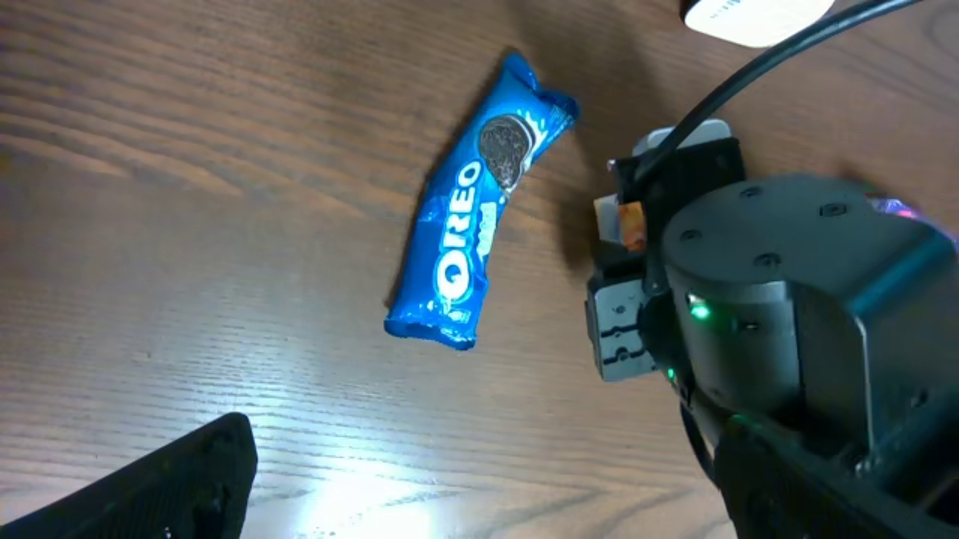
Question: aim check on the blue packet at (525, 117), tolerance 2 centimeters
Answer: no

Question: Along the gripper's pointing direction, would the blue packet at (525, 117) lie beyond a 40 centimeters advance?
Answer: no

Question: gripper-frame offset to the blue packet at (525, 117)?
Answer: 2.6 centimeters to the right, then 2.5 centimeters up, then 24.3 centimeters forward

